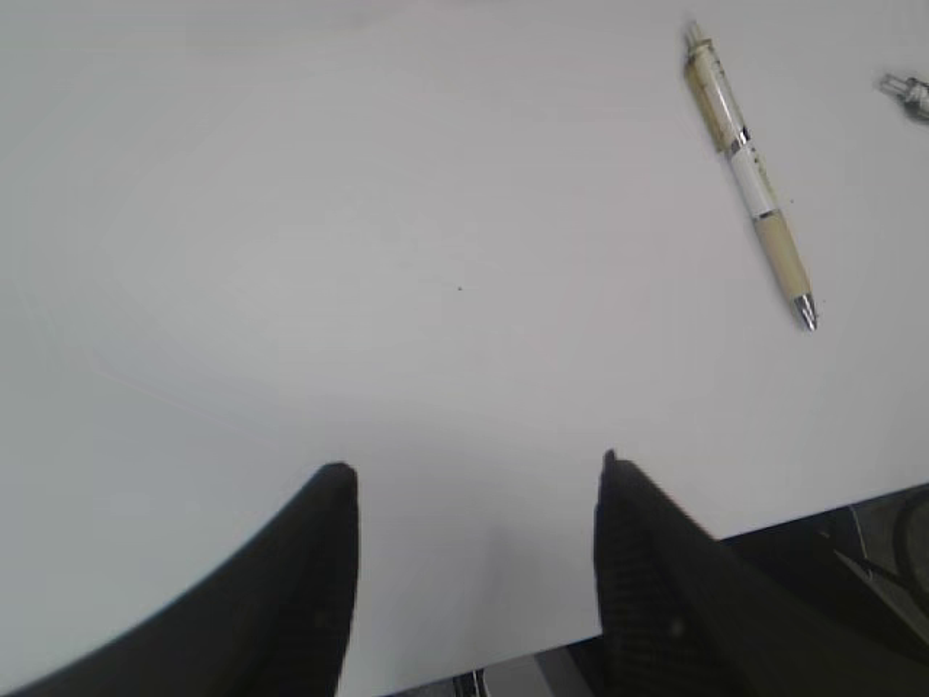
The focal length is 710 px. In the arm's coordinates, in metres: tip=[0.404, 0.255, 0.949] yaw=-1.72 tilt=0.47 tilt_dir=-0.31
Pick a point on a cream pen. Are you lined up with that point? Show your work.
Cream pen: pixel (748, 166)
Going straight down, the gripper lands at: (436, 440)
Gap right in the picture ≈ 0.137 m
Gap up in the picture ≈ 0.121 m
Picture right, in the arm's axes = (cos(yaw), sin(yaw)) = (cos(-1.72), sin(-1.72)) = (-0.149, -0.989)
Picture up, in the arm's axes = (-sin(yaw), cos(yaw)) = (0.989, -0.149)
Move = gap right * picture right + gap up * picture up = 0.137 * (-0.149, -0.989) + 0.121 * (0.989, -0.149) = (0.099, -0.154) m
New position = tip + move = (0.404, 0.255) + (0.099, -0.154) = (0.503, 0.101) m
Distance to move = sqrt(0.099^2 + (-0.154)^2) = 0.183 m
Lined up (within 0.02 m)? 0.183 >= 0.02, so no
